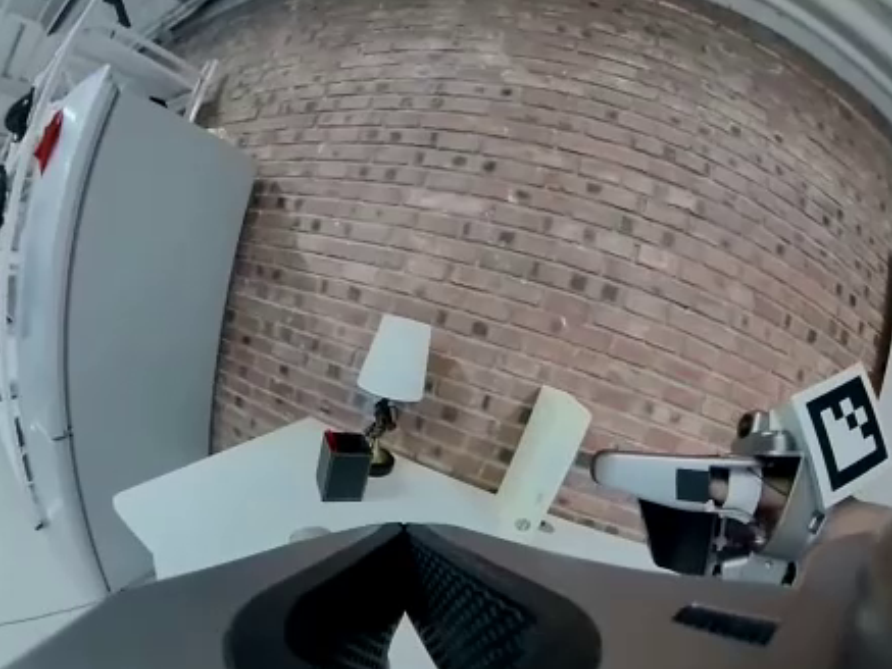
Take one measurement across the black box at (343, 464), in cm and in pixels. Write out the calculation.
Physical span ~ 14.0 cm
Edge pixels: (340, 500), (347, 433)
Apparent span = sqrt((347 - 340)**2 + (500 - 433)**2) = 67 px
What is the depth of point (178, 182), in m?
0.611
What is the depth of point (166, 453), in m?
0.841
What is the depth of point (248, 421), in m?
1.043
